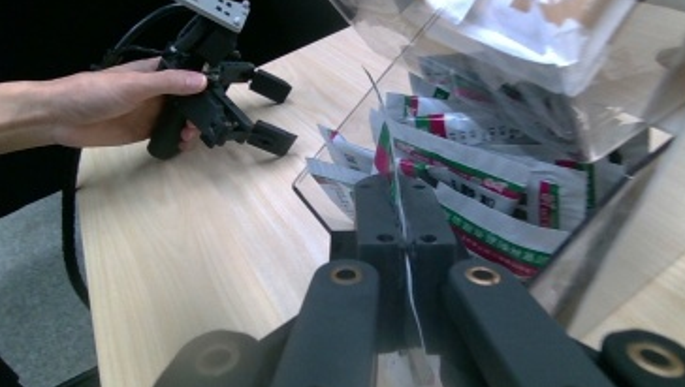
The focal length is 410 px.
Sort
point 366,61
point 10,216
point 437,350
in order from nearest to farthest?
point 437,350
point 366,61
point 10,216

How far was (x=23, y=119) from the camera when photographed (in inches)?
12.55

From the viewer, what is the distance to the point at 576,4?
0.089 meters

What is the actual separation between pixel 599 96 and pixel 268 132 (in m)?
0.282

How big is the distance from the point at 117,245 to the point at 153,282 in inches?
2.48

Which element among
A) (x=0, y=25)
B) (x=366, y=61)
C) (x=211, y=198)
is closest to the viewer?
(x=211, y=198)

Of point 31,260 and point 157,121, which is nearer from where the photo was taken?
point 157,121

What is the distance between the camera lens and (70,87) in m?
0.316

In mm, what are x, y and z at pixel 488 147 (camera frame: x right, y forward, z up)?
(61, 169, 19)

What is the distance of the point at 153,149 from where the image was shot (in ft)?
1.304

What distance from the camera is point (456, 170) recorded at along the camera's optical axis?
0.169 m

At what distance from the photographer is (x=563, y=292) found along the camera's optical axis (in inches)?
6.56

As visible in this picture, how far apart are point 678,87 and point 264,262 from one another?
249 millimetres

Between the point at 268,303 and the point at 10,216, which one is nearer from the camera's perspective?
the point at 268,303

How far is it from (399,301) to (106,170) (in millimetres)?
429

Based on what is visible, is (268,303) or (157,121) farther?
(157,121)

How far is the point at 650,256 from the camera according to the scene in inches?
7.68

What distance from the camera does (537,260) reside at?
0.153 meters

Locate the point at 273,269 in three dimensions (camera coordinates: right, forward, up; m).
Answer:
(-0.047, 0.288, -0.053)

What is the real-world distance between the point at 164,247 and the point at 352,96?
0.755 ft

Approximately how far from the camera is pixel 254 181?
36.0 cm

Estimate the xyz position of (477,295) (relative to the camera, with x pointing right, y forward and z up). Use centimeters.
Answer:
(2.2, 6.6, -1.7)

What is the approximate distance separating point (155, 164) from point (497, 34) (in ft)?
1.263
